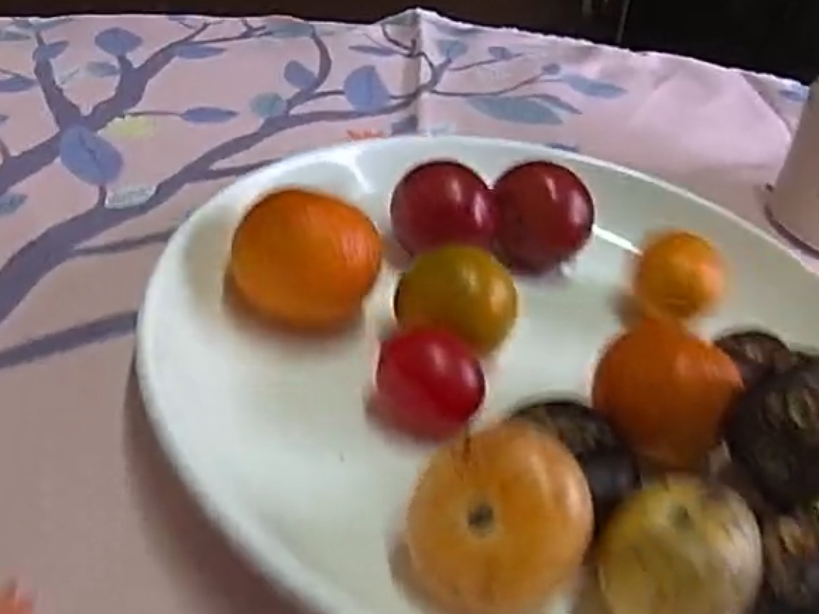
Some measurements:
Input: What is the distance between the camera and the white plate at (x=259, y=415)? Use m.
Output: 0.248
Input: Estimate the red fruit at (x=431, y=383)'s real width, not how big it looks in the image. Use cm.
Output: 3.0
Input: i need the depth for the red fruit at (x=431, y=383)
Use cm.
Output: 23.7
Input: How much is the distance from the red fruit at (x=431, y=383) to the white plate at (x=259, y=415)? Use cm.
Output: 5.0
